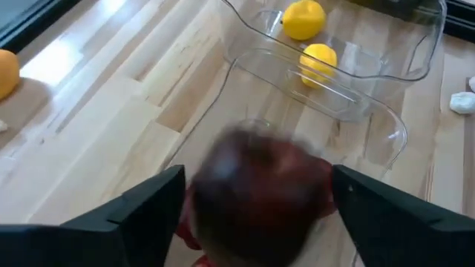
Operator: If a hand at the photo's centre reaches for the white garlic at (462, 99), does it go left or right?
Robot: Right.
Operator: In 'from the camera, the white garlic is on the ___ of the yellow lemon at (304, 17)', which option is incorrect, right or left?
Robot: Left.
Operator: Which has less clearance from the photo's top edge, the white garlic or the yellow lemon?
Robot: The yellow lemon.
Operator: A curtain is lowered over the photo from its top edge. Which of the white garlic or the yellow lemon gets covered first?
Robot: The yellow lemon.
